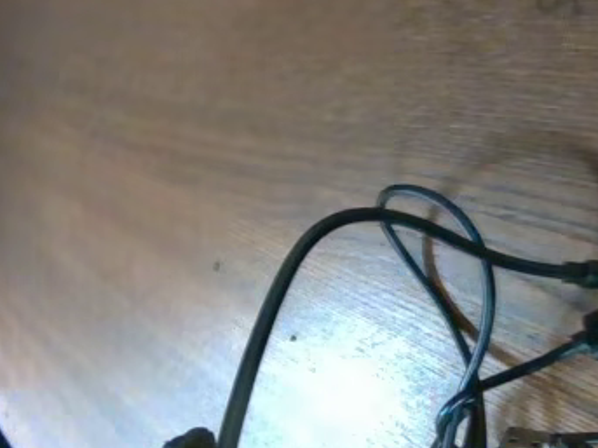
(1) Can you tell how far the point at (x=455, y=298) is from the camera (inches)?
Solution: 7.4 in or so.
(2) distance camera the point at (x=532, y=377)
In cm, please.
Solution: It's about 16.7 cm away.
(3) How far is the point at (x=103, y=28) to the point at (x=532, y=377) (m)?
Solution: Approximately 0.348 m.
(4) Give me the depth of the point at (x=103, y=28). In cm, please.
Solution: About 39.5 cm.
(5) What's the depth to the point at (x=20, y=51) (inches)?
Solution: Close to 21.0 in.
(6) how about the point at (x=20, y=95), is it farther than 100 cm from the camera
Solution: no
